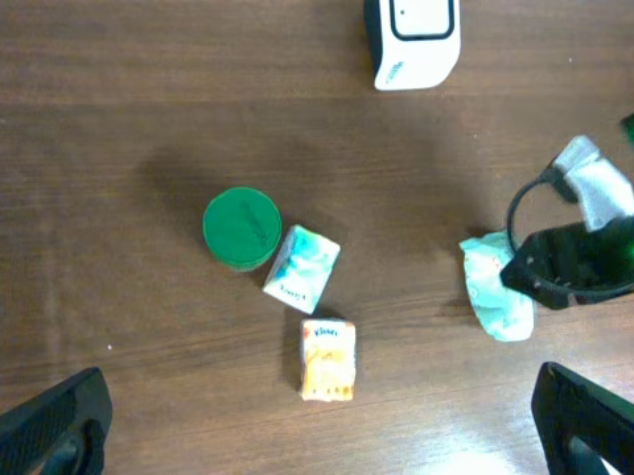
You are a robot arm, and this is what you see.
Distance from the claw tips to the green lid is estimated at 28 centimeters.
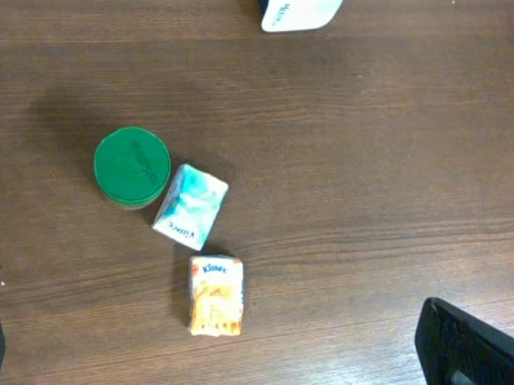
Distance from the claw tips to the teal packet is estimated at 33 centimeters.
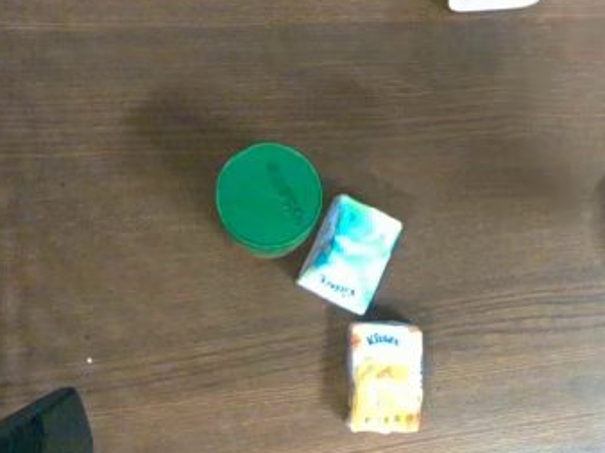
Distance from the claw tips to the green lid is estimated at 28 centimeters.
